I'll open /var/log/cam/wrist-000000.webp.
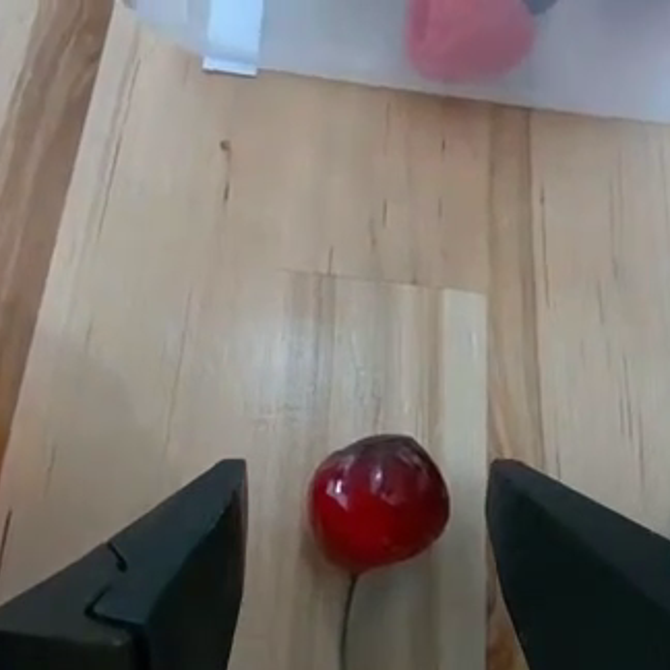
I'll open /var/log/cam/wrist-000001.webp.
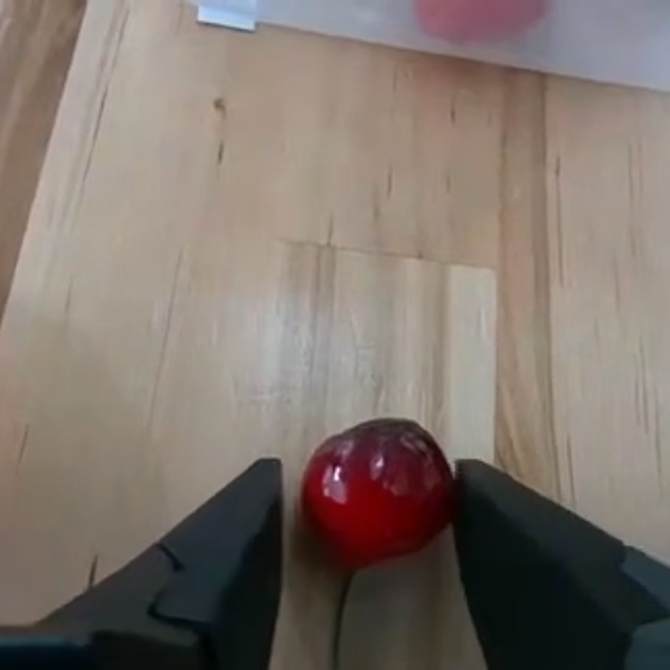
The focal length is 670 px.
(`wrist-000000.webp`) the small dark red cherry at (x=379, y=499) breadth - 0.023 metres
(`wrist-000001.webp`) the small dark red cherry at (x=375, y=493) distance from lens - 0.095 metres
